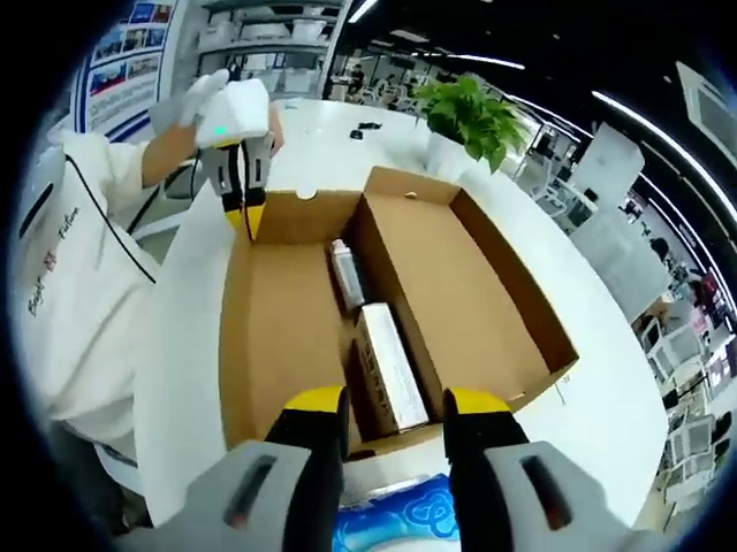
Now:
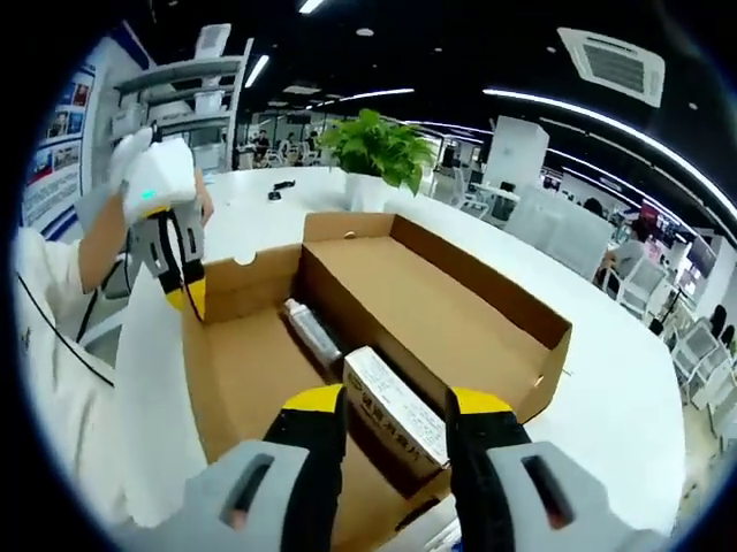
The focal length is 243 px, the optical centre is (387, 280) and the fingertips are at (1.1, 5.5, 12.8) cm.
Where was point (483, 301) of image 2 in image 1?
[508, 298]
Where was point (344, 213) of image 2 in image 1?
[413, 173]
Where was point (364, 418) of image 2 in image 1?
[361, 363]
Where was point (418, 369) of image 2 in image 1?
[418, 340]
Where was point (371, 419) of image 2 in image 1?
[366, 366]
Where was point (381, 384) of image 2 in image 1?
[382, 340]
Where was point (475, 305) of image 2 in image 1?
[499, 298]
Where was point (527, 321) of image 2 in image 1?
[542, 334]
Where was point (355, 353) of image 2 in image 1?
[373, 306]
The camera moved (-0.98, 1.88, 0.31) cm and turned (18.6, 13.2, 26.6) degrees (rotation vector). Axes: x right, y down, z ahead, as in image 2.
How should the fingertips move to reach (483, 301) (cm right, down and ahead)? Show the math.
Same point in image 1: (508, 298)
Lens distortion: too large to triangulate
Depth by eye ≈ 26.4 cm
Right of the camera ≈ 10.9 cm
Down from the camera ≈ 2.5 cm
From the fingertips = (right, down, depth) - fingertips = (10.9, 2.5, 26.4) - (1.1, 5.5, 12.8) = (9.8, -3.0, 13.6) cm
Between the fingers? no
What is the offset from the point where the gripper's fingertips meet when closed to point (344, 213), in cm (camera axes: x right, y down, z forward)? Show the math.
Same point in image 1: (413, 173)
Lens distortion: too large to triangulate
Depth by eye ≈ 32.0 cm
Right of the camera ≈ -5.9 cm
Down from the camera ≈ -9.2 cm
From the fingertips = (right, down, depth) - fingertips = (-5.9, -9.2, 32.0) - (1.1, 5.5, 12.8) = (-7.0, -14.7, 19.2) cm
Between the fingers? no
